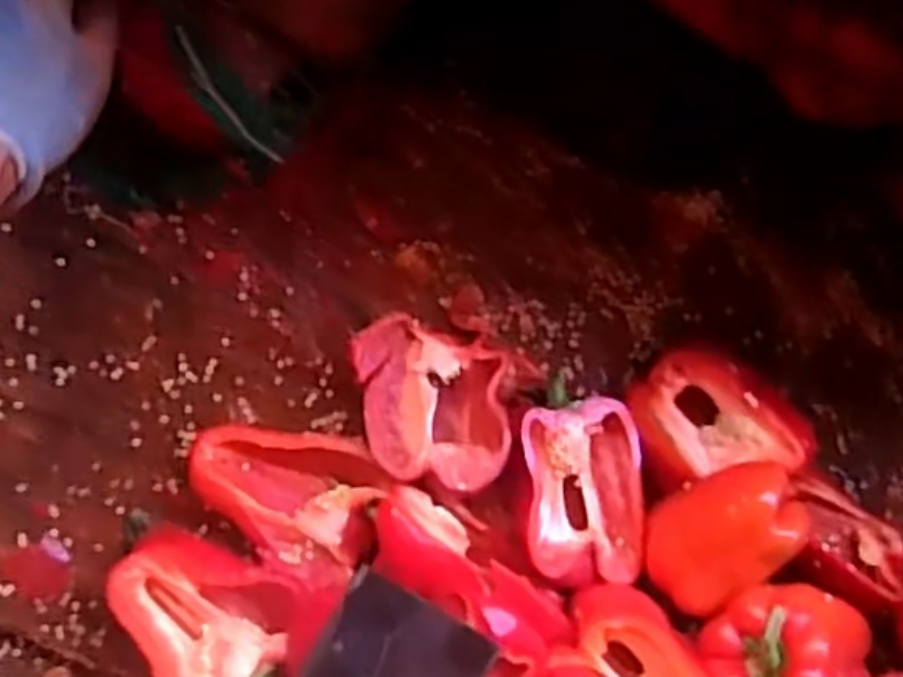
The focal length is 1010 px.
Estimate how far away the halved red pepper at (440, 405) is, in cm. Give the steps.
Edge pixels: (408, 315), (408, 483)
Real size ≈ 9.5 cm
Size in pixels = 483 - 315 = 168 px
Depth = focal length * real size / size in pixels = 1010 * 9.5 / 168 = 57.1 cm
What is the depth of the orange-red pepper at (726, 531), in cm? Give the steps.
Edge pixels: (646, 573), (795, 483)
Real size ≈ 9.7 cm
Size in pixels = sqrt((795 - 646)^2 + (573 - 483)^2) = 174 px
Depth = focal length * real size / size in pixels = 1010 * 9.7 / 174 = 56.3 cm
